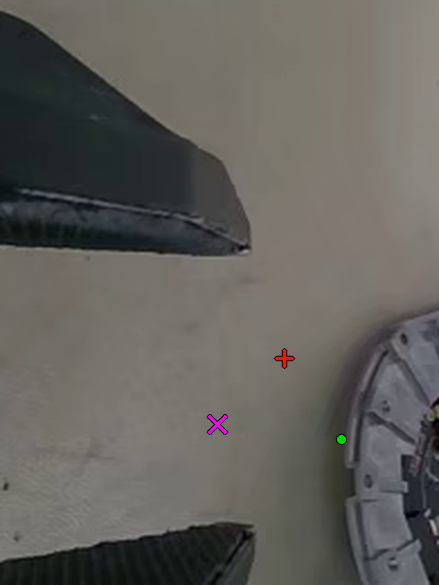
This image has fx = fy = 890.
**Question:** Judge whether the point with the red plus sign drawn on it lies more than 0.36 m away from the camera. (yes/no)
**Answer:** No

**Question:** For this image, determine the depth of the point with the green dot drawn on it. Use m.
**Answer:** 0.186

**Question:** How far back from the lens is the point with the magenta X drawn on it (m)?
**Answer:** 0.167

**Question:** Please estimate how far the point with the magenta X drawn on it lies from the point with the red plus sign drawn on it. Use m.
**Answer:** 0.020

